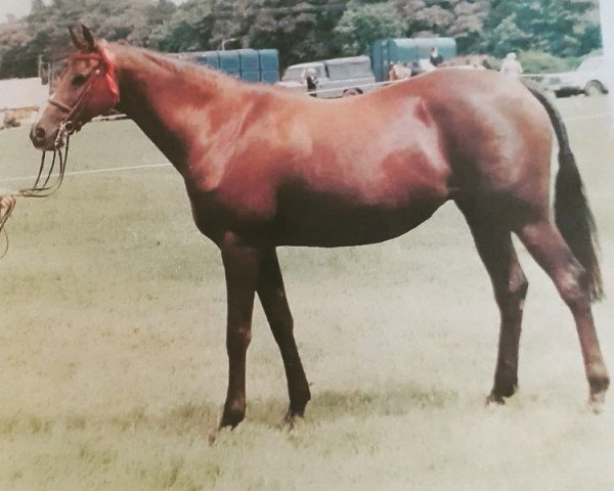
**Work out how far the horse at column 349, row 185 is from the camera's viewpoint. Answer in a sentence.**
The horse at column 349, row 185 lies at roughly 4.22 m from the camera.

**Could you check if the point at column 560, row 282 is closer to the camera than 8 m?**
yes

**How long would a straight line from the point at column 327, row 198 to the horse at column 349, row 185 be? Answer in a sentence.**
Between the point at column 327, row 198 and the horse at column 349, row 185, the distance is 0.10 m.

